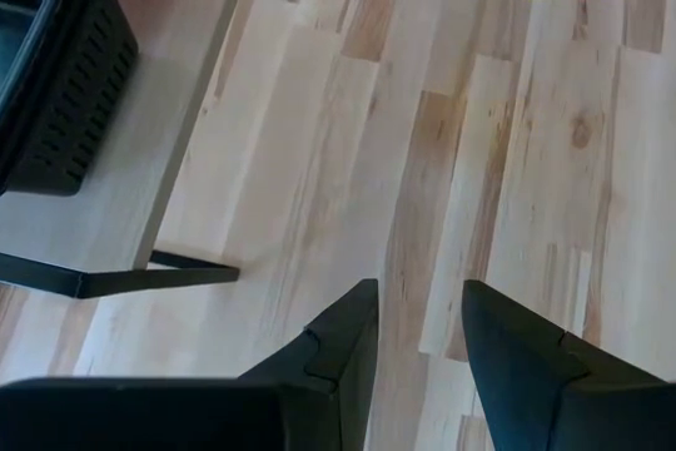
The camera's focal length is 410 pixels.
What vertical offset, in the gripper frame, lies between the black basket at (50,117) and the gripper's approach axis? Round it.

The black basket at (50,117) is 4 cm up.

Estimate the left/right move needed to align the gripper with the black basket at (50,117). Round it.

Close to 15 cm to the left.

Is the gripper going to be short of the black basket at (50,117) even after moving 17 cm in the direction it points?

no

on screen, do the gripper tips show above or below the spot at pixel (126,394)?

The gripper tips appear above the spot at pixel (126,394) in the image.

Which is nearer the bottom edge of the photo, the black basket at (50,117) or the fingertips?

The fingertips are closer to the bottom edge than the black basket at (50,117).

